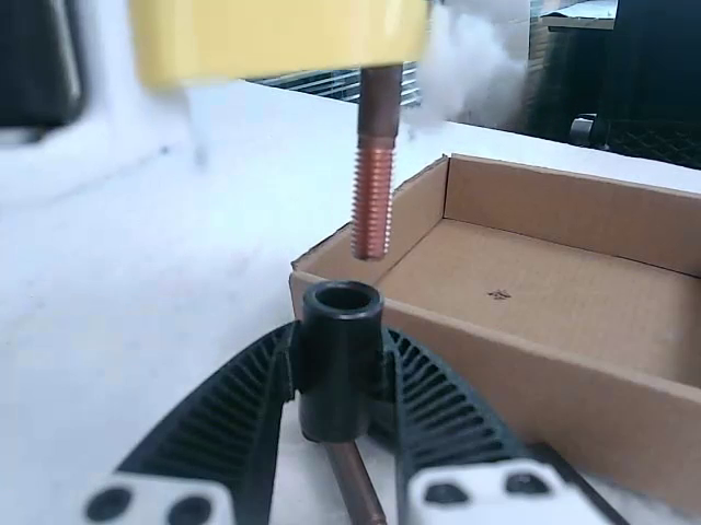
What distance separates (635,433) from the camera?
0.142 metres

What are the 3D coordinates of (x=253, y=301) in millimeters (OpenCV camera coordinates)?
(-52, 18, 234)

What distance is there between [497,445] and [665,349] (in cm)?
15.8

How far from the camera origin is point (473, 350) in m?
0.156

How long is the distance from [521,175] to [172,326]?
0.648 ft

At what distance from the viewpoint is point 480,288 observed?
0.790 feet

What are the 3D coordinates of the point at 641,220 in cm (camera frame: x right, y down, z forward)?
(14.1, -2.2, 25.0)

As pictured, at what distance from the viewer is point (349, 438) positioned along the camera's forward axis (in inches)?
4.98

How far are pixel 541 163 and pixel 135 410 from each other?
12.21 inches

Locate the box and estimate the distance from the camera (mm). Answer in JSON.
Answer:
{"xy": [547, 202], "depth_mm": 273}

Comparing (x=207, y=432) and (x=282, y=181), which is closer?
(x=207, y=432)

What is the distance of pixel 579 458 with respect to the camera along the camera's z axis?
0.157 m

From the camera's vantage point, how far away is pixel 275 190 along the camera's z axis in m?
0.329

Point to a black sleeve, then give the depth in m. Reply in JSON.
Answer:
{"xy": [340, 362], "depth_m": 0.117}

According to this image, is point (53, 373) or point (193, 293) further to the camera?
point (193, 293)

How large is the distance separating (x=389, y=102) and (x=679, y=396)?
0.349ft

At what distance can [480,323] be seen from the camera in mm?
220

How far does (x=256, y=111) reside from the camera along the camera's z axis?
46.8 cm

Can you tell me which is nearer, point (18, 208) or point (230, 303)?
point (230, 303)
